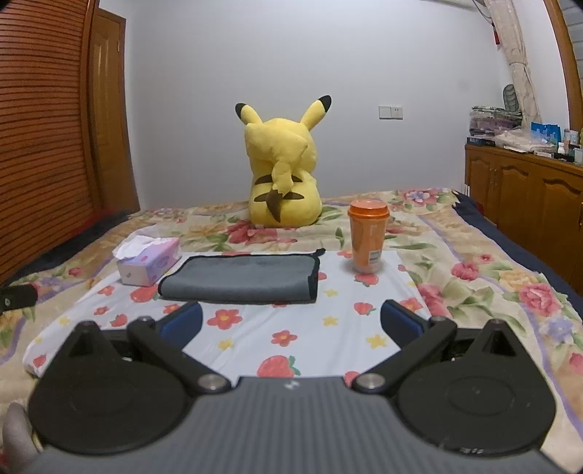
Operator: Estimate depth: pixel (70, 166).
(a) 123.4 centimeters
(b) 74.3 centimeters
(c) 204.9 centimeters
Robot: b
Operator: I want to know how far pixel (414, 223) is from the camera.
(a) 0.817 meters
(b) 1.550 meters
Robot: a
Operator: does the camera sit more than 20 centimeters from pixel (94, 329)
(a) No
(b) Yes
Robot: a
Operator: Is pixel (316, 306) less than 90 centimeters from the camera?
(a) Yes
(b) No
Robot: a
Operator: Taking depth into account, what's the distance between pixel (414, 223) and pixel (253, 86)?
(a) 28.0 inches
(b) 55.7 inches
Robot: b
